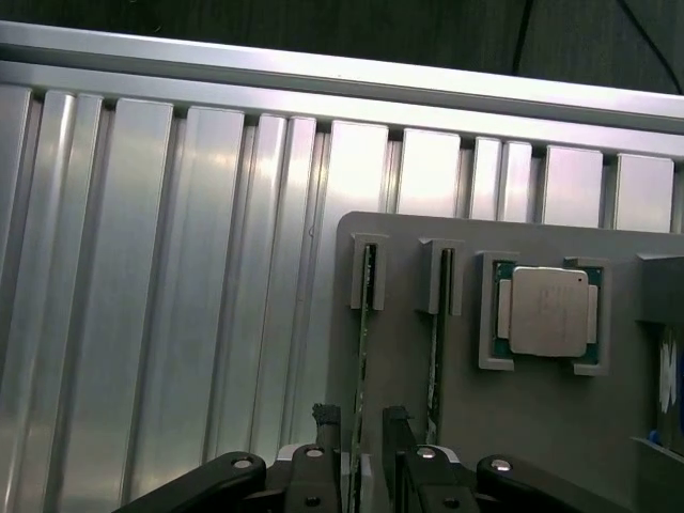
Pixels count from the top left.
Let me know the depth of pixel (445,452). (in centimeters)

11.1 cm

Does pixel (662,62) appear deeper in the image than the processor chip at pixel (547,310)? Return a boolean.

True

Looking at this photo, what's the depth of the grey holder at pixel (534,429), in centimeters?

21.3 cm

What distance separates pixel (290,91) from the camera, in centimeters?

23.2 cm

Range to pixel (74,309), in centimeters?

22.3 cm

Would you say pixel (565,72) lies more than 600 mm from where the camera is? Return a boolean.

True

